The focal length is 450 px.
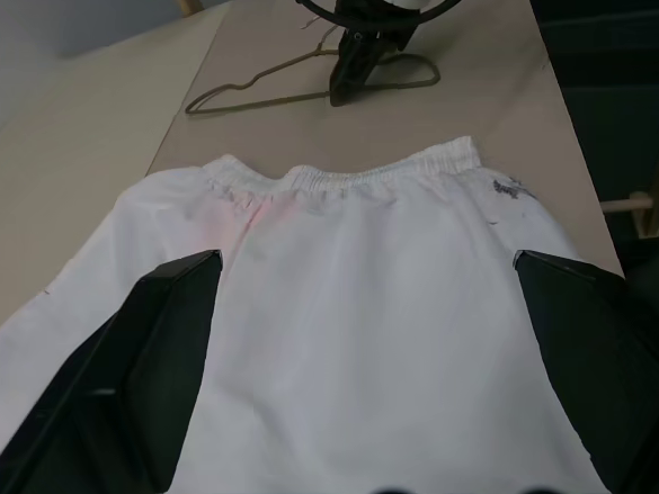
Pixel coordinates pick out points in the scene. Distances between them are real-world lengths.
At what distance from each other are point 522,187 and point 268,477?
20.9cm

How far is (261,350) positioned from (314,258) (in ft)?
0.21

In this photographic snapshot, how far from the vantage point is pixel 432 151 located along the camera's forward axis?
0.30 metres

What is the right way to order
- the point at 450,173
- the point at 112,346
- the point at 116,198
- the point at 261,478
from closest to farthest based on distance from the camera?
1. the point at 112,346
2. the point at 261,478
3. the point at 450,173
4. the point at 116,198

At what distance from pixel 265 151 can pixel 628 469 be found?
35.6 centimetres

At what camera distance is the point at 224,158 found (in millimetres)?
372

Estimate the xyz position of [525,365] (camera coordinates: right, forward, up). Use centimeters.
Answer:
(8.7, 19.7, -5.3)

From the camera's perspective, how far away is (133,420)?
0.205ft

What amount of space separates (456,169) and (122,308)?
0.25 metres

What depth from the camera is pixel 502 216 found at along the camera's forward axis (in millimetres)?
248

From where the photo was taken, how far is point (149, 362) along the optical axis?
0.215ft

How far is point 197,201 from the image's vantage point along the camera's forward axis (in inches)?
14.05

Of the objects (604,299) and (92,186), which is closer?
(604,299)

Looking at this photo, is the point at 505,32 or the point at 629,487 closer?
the point at 629,487

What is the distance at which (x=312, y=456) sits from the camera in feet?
0.68

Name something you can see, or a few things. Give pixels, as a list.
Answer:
- wire hanger [291, 99]

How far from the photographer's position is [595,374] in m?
0.07

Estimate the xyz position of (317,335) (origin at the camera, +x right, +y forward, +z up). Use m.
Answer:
(-0.006, 0.243, -0.049)
